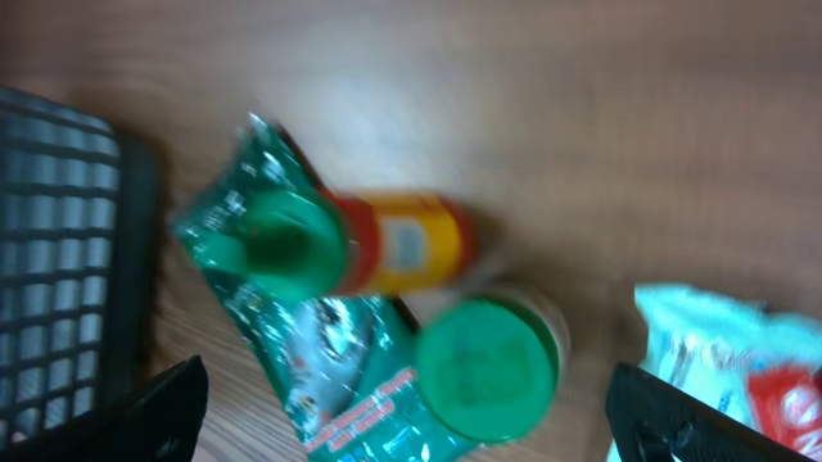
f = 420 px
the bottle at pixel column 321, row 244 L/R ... Left.
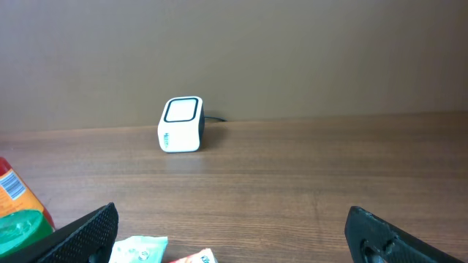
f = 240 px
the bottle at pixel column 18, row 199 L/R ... Left.
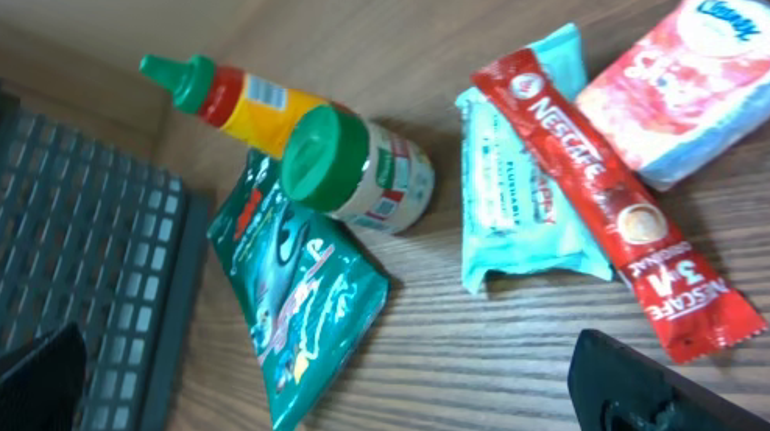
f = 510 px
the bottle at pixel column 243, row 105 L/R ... Left.
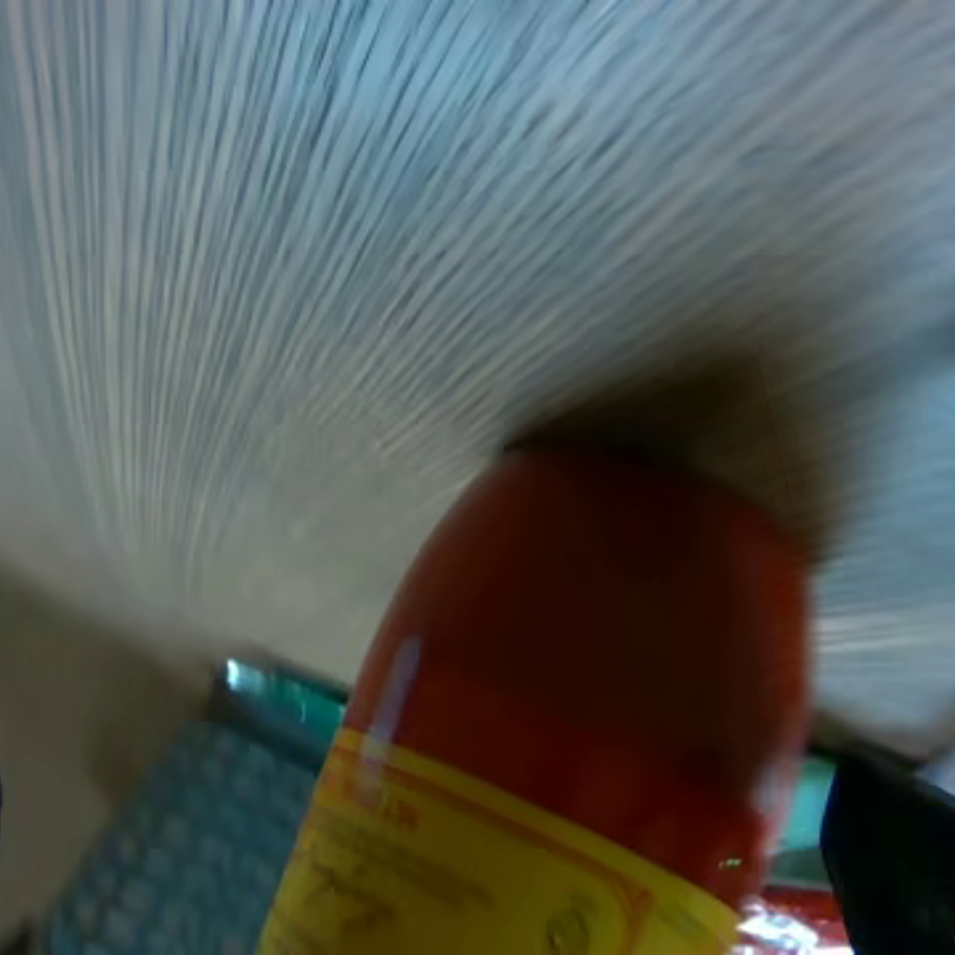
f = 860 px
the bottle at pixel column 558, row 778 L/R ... Right.
